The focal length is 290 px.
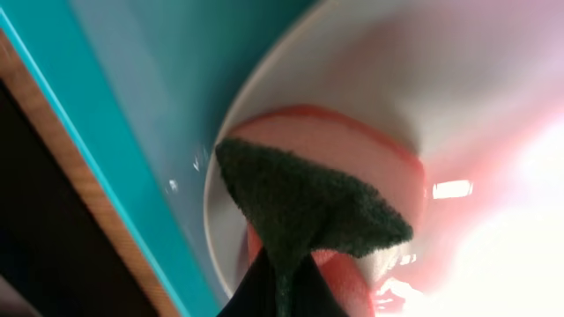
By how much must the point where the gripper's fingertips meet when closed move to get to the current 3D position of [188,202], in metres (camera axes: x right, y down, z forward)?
(-0.039, -0.015, 0.025)

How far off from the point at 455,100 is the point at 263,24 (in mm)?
55

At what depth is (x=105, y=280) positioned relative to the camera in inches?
5.93

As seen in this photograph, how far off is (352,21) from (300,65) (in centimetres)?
1.7

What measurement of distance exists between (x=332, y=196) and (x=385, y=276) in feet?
0.22

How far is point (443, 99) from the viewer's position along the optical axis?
76 mm

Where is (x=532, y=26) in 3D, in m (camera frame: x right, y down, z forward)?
(0.056, -0.030, 0.064)

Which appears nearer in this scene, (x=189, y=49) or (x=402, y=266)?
(x=189, y=49)

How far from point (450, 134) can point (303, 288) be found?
2.31 inches

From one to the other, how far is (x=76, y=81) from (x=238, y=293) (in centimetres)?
8.3

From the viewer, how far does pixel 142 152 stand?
0.364 feet

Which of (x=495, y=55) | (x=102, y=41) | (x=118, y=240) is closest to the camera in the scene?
(x=495, y=55)

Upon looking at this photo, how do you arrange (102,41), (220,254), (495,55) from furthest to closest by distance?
(220,254) → (102,41) → (495,55)

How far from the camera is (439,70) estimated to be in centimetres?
7.2

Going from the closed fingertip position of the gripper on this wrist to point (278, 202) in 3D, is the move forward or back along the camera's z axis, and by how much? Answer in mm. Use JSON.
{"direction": "back", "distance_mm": 25}

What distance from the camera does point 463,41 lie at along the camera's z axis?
2.66 inches

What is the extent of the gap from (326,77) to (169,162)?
69mm

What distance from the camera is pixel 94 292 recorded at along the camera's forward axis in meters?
0.14

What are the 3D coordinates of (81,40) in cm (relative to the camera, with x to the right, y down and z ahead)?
(-6.4, -3.8, 9.0)

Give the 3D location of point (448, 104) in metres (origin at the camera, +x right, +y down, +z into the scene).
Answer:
(0.045, -0.015, 0.077)

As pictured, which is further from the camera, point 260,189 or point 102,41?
point 102,41

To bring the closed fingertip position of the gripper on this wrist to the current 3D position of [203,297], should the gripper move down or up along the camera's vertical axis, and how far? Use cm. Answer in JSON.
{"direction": "down", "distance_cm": 3.4}

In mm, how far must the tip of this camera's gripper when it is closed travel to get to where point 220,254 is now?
34

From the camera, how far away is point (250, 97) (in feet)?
0.27

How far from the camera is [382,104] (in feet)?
0.26

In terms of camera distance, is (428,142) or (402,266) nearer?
(428,142)

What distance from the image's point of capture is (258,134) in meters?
0.08
